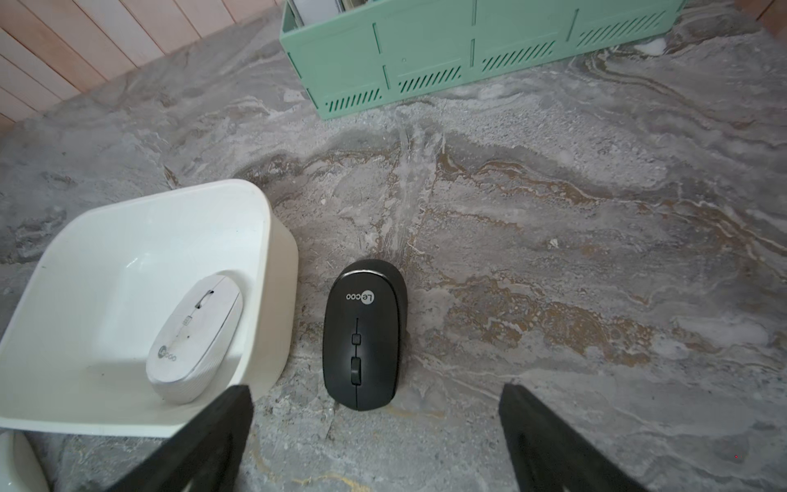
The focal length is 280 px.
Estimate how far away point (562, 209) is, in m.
0.21
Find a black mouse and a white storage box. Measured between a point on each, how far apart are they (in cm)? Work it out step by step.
Black mouse: pixel (367, 298), depth ≈ 19.5 cm
White storage box: pixel (124, 262), depth ≈ 29.6 cm
Difference in the image plane ≈ 26.6 cm
Depth difference = 29.6 − 19.5 = 10.1 cm
Total distance = √(difference in the image plane² + depth difference²) = √(26.6² + 10.1²) = 28.5 cm
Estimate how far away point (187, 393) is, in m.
0.22
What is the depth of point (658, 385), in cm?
16.1
